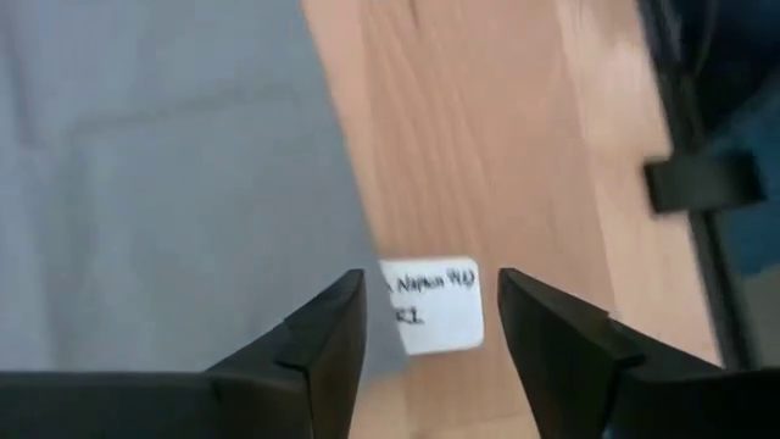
Could you tell me whether the white written label at [434, 304] would fit into a gap 8 cm wide?
A. No
B. Yes
Answer:
B
What's the camera depth reading for the white written label at [434, 304]?
A. 33.0 cm
B. 15.4 cm
Answer:
B
